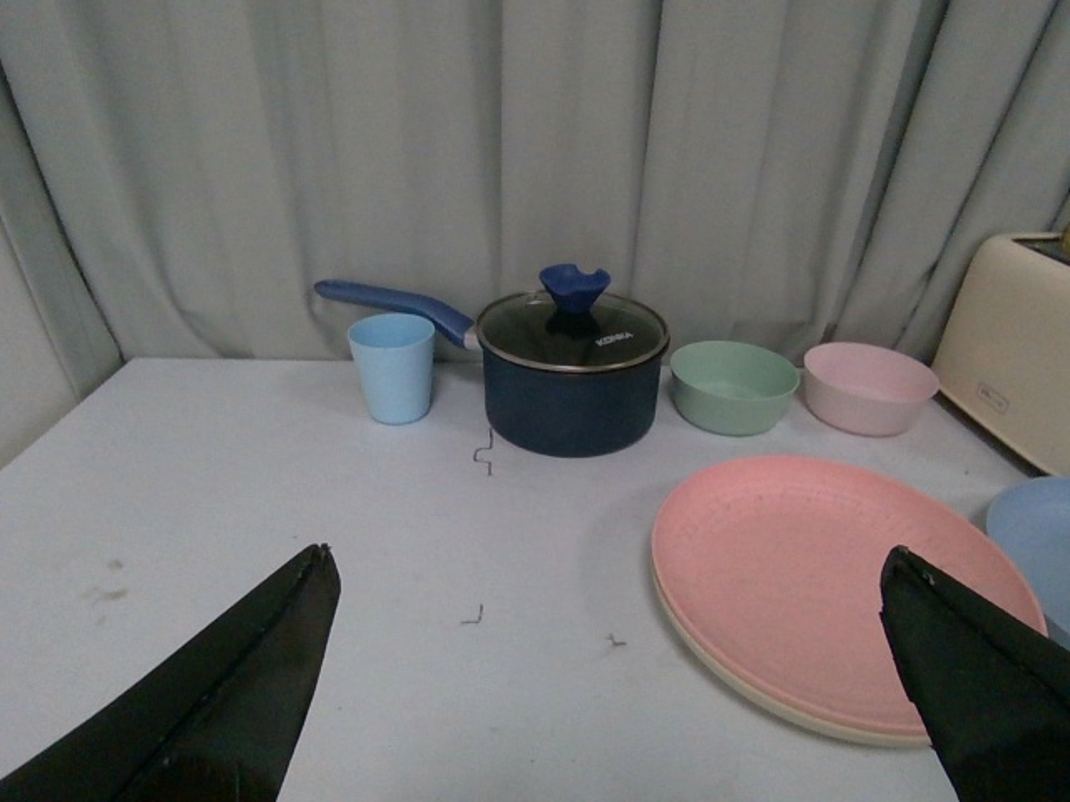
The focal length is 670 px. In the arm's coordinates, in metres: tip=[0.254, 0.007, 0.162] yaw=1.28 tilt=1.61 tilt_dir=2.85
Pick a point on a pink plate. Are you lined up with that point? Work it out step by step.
Pink plate: pixel (771, 543)
Going straight down, the gripper lands: below the image
Error right in the image ≈ 0.168 m
Error up in the image ≈ 0.293 m
Image right, in the arm's axes = (cos(yaw), sin(yaw)) = (cos(1.28), sin(1.28)) = (0.287, 0.958)
Image up, in the arm's axes = (-sin(yaw), cos(yaw)) = (-0.958, 0.287)
Move = error right × image right + error up × image up = 0.168 × (0.287, 0.958) + 0.293 × (-0.958, 0.287) = (-0.232, 0.245) m
Goal = tip + move = (0.254, 0.007) + (-0.232, 0.245) = (0.022, 0.252) m
Length of the move = √((-0.232)² + 0.245²) = 0.337 m
Lined up (within 0.02 m)? 0.337 ≥ 0.02, so no
